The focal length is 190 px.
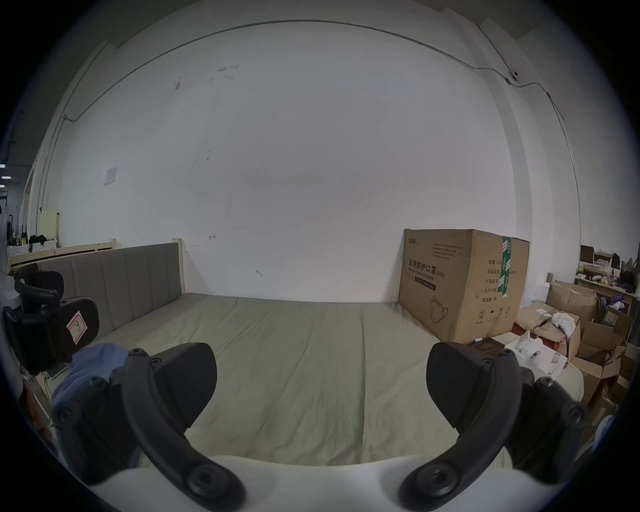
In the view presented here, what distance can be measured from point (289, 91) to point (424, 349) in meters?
1.727

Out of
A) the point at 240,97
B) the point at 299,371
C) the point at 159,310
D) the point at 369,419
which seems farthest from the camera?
the point at 240,97

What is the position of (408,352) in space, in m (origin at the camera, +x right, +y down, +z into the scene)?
(0.344, 0.373, 0.621)

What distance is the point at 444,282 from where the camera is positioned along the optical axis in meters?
0.736

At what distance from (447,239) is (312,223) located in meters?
0.758

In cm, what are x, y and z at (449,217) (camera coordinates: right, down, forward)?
(96.5, -28.8, 117.2)

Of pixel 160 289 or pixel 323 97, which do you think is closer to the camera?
pixel 160 289

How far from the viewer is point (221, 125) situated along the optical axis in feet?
3.335

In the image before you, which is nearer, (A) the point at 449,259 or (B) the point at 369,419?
(B) the point at 369,419

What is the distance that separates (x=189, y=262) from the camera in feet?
3.696

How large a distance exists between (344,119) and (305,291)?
119.2cm

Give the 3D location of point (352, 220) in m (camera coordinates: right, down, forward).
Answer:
(0.201, -0.220, 1.150)

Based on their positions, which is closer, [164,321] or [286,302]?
[164,321]

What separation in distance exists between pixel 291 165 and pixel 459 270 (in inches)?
42.44

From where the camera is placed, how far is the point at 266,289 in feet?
3.854

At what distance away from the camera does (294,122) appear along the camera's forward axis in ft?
3.441

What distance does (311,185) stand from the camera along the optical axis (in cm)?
111.1

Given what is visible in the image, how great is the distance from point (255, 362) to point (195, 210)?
107.0 centimetres

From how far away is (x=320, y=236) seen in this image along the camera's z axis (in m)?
1.152

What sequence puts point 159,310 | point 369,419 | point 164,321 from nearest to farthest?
point 369,419 < point 164,321 < point 159,310

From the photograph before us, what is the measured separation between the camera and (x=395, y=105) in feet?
3.440

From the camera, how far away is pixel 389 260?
1.193 m

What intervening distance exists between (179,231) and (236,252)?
0.482m
